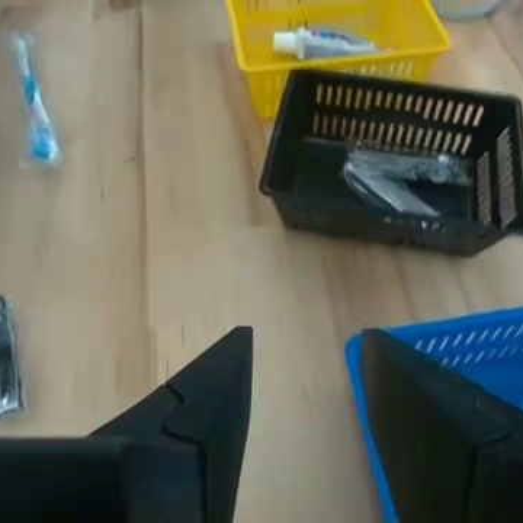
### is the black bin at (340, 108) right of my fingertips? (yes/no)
Yes.

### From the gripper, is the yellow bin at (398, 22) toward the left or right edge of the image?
Right.

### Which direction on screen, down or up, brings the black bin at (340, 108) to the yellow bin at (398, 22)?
Up.

